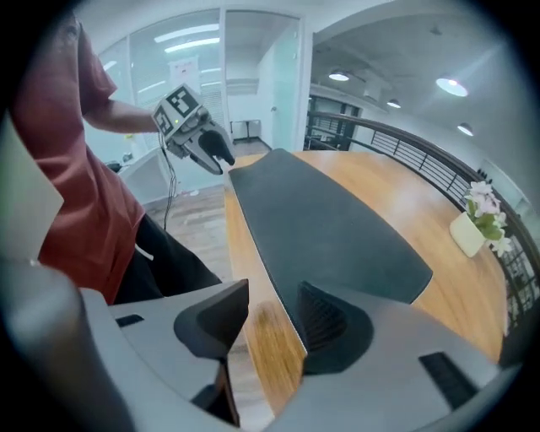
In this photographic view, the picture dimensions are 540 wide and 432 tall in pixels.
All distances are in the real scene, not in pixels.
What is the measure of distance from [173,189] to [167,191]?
0.411 feet

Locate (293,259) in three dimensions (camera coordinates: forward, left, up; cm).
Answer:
(15.4, -2.4, -5.1)

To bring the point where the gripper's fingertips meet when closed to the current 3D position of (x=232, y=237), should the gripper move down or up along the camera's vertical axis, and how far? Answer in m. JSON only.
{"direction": "up", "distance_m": 0.025}

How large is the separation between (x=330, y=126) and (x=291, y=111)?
543.7 cm

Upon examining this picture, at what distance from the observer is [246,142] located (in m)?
4.087

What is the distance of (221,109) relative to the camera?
3.737 feet

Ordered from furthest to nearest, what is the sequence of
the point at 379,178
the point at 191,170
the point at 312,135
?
1. the point at 312,135
2. the point at 191,170
3. the point at 379,178

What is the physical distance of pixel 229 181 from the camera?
0.306 meters

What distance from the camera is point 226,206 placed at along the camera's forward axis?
23.9cm

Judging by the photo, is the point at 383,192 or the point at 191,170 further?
the point at 191,170

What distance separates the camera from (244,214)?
220mm

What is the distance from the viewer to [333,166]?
1.318 ft

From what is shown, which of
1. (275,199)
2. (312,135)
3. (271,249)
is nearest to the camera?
(271,249)

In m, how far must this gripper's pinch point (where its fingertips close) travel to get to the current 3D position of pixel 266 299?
0.043

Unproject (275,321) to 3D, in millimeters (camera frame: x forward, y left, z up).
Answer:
(112, -2, -107)

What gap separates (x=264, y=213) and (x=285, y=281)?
0.373 feet

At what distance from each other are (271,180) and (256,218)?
0.108 meters

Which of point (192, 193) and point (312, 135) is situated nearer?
point (192, 193)

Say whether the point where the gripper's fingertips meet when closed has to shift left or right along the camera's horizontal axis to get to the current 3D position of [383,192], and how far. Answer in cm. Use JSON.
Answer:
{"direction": "right", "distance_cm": 32.8}

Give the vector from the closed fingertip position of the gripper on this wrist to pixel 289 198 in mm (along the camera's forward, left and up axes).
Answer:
(121, -36, 90)

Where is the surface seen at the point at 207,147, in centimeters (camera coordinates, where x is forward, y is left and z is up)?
(27.5, 16.8, 18.1)

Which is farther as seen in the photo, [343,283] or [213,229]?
[213,229]

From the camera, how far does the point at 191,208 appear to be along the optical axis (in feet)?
4.628

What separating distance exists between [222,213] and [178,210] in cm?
64.3

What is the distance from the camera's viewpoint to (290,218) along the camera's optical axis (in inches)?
7.76

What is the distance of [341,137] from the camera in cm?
122.8

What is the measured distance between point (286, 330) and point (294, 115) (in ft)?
7.064
